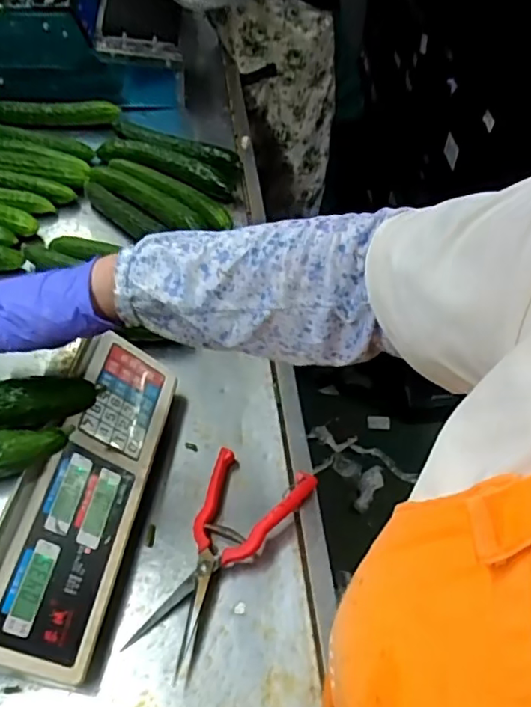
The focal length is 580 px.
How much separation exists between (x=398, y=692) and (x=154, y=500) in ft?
1.360

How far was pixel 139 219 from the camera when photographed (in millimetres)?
852

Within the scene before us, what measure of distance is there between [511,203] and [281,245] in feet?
0.516

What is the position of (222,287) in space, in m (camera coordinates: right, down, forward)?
(-0.030, -0.045, 0.420)

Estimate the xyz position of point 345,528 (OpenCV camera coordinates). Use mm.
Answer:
(194, 428, 1386)

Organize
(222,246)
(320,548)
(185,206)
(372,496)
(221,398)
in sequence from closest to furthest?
(222,246)
(320,548)
(221,398)
(185,206)
(372,496)

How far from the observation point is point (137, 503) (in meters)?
0.566

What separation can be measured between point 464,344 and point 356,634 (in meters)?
0.160

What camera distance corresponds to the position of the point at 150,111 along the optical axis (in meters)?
1.069

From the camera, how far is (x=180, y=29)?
1.211 metres

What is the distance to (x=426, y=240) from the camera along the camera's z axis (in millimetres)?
354

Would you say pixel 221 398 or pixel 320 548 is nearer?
pixel 320 548

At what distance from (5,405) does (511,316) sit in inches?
15.41

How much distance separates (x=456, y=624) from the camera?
0.210 m

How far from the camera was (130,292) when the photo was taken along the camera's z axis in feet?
1.384

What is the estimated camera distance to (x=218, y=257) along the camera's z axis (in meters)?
0.423

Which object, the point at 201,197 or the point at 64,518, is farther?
the point at 201,197

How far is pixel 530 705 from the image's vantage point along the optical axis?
18.0 cm

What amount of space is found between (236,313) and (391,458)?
121.6 centimetres

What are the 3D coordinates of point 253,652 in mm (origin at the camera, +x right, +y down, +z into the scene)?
(-11, 266, 497)

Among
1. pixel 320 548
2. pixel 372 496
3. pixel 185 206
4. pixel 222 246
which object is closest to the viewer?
pixel 222 246

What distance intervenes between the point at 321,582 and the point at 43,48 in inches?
36.50

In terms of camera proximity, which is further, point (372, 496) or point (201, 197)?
point (372, 496)
